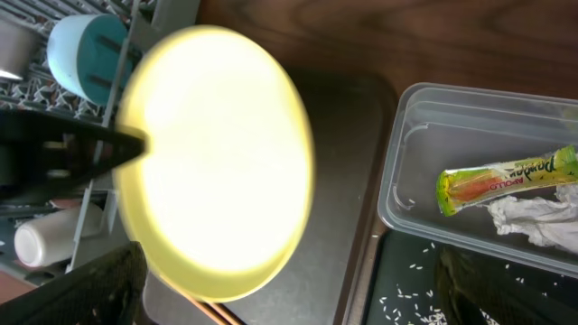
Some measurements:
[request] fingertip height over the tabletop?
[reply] 27.9 cm
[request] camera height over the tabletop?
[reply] 37.4 cm
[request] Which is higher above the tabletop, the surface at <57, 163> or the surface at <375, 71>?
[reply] the surface at <57, 163>
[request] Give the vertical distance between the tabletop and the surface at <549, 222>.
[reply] 2.9 cm
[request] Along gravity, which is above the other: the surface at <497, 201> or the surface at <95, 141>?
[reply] the surface at <95, 141>
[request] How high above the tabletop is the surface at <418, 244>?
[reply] 0.0 cm
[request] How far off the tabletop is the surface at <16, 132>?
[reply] 24.3 cm
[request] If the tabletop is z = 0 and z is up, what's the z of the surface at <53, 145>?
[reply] 22.1 cm
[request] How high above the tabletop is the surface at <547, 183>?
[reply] 2.9 cm
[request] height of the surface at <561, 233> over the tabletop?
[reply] 2.9 cm
